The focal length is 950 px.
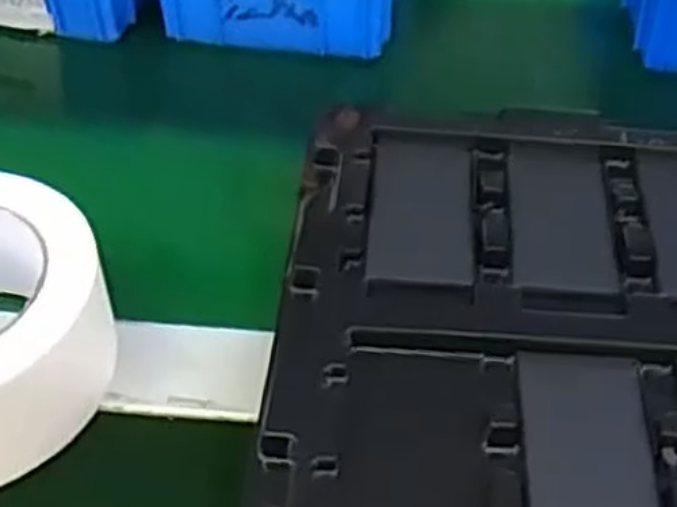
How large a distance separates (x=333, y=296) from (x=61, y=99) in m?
0.299

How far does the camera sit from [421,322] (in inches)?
14.34

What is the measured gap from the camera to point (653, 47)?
525 millimetres

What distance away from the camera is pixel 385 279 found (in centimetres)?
38.1

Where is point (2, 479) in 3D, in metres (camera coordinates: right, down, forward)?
(-0.115, 0.078, 0.353)

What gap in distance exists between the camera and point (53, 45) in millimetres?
572

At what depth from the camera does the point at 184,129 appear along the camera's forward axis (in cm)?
59.3

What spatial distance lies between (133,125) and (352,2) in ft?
0.542

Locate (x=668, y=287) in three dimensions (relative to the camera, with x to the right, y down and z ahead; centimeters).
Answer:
(13.6, 1.4, 38.1)

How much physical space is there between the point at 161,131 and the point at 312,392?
300mm

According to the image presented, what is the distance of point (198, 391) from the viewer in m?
0.383

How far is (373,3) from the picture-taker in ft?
1.690

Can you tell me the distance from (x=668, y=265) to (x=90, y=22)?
13.81 inches

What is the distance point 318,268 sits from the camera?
38.4cm

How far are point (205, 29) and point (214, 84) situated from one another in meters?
0.034

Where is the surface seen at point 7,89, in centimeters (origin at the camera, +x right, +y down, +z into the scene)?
(-19.8, -10.1, 59.9)

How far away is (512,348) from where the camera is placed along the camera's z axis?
35.8 centimetres
